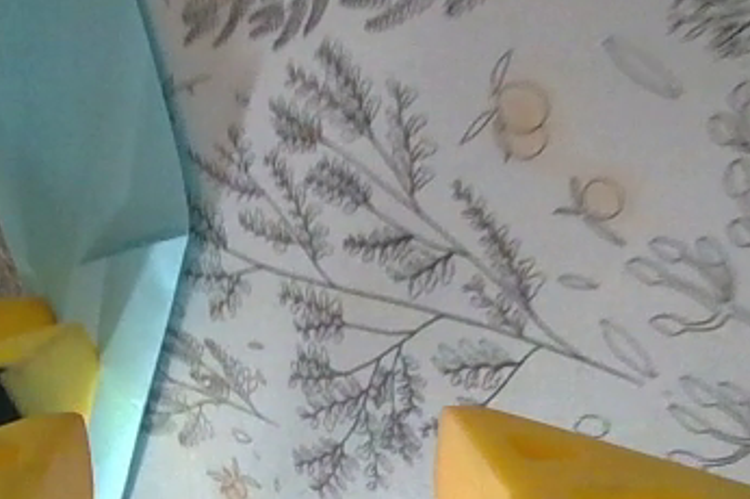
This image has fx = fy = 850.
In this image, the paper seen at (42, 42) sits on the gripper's left.
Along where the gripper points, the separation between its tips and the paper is 168 millimetres.
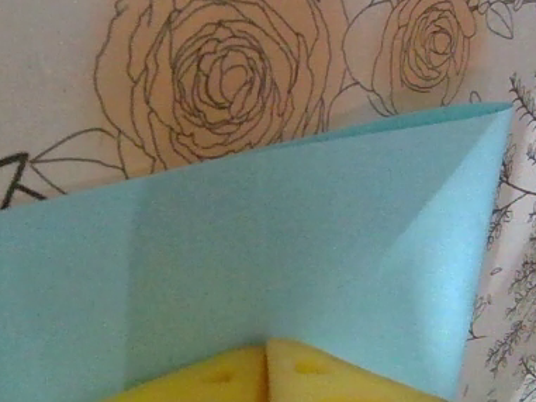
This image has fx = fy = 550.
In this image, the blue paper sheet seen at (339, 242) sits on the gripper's right.
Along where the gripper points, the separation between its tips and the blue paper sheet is 9 millimetres.
